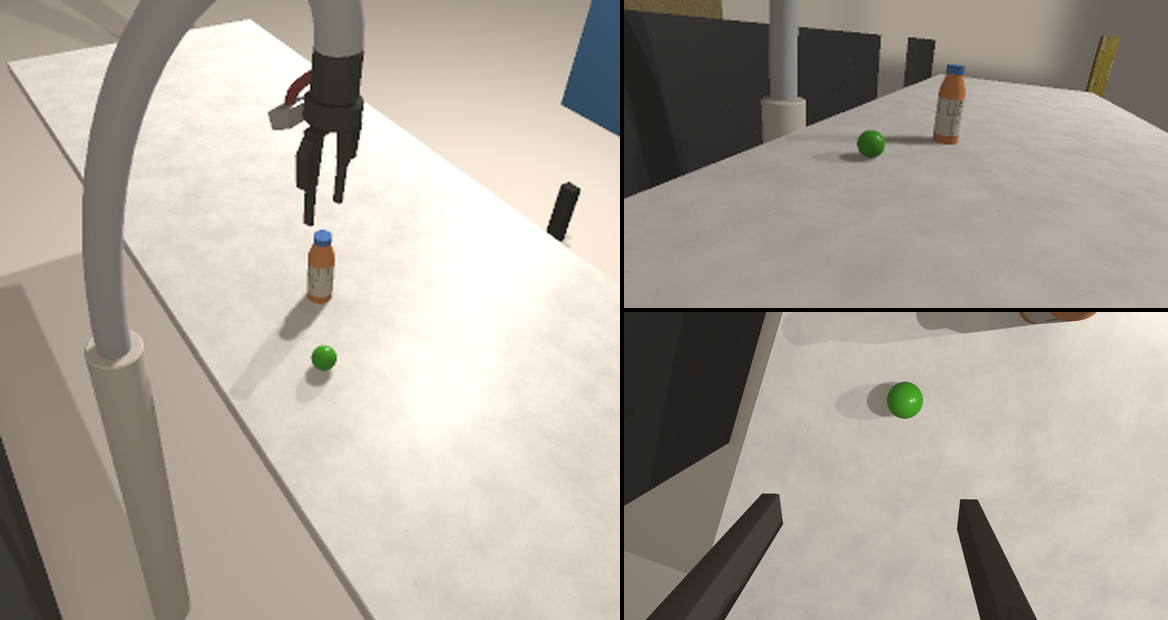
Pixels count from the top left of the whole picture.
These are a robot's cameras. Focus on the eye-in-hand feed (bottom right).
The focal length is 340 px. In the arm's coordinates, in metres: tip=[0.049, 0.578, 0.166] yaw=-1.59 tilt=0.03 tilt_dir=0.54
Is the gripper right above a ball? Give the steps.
Ball: at (904, 400)
Where the gripper would land: (896, 392)
Error right in the picture ≈ 0.009 m
Error up in the picture ≈ -0.007 m
Picture right, in the arm's axes = (cos(yaw), sin(yaw)) = (cos(-1.59), sin(-1.59)) = (-0.019, -1.000)
Picture up, in the arm's axes = (-sin(yaw), cos(yaw)) = (1.000, -0.019)
Move = error right × picture right + error up × picture up = 0.009 × (-0.019, -1.000) + (-0.007) × (1.000, -0.019) = (-0.007, -0.009) m
Target = tip + move = (0.049, 0.578) + (-0.007, -0.009) = (0.042, 0.569) m
Distance to move = √((-0.007)² + (-0.009)²) = 0.011 m
Lined up (within 0.02 m)? 0.011 < 0.02, so yes
